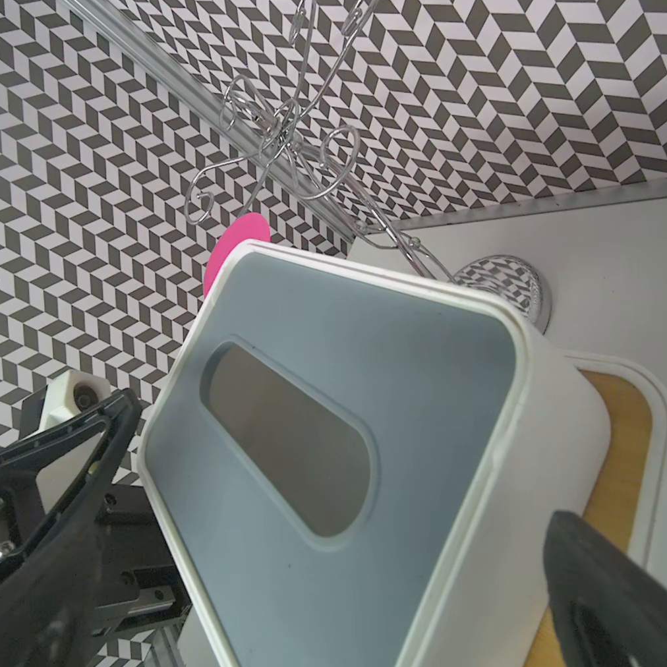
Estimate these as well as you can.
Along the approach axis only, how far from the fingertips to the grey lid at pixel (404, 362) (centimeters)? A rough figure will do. approx. 4 centimeters
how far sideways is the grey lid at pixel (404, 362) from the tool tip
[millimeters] right: 30 millimeters
